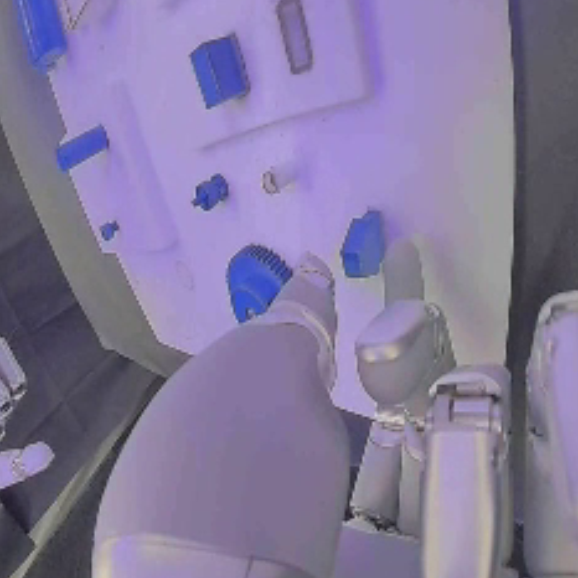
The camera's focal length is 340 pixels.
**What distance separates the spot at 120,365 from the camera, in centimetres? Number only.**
139.0

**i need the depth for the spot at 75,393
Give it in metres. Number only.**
1.190

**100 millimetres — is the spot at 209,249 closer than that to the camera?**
no

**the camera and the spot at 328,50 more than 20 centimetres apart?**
no

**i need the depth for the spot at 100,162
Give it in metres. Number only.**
0.263

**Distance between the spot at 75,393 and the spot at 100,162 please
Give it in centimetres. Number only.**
122.7

